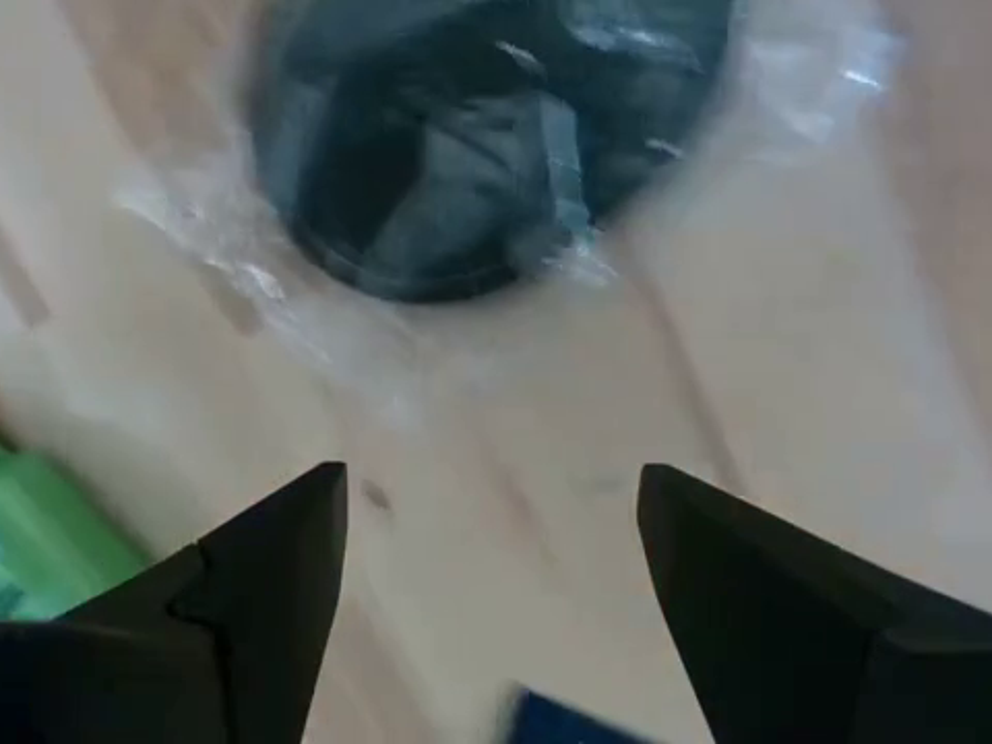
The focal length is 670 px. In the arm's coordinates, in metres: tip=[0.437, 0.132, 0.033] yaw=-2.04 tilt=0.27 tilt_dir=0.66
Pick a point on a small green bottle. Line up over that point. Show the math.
Small green bottle: at (27, 546)
Where the gripper would land: (523, 417)
Error right in the picture: about -0.114 m
Error up in the picture: about -0.036 m
Picture right, in the arm's axes = (cos(yaw), sin(yaw)) = (cos(-2.04), sin(-2.04)) = (-0.452, -0.892)
Picture up, in the arm's axes = (-sin(yaw), cos(yaw)) = (0.892, -0.452)
Move = error right * picture right + error up * picture up = -0.114 * (-0.452, -0.892) + (-0.036) * (0.892, -0.452) = (0.019, 0.118) m
Target = tip + move = (0.437, 0.132) + (0.019, 0.118) = (0.456, 0.250) m
Distance to move = sqrt(0.019^2 + 0.118^2) = 0.120 m
Already lined up (within 0.02 m)? 0.120 >= 0.02, so no
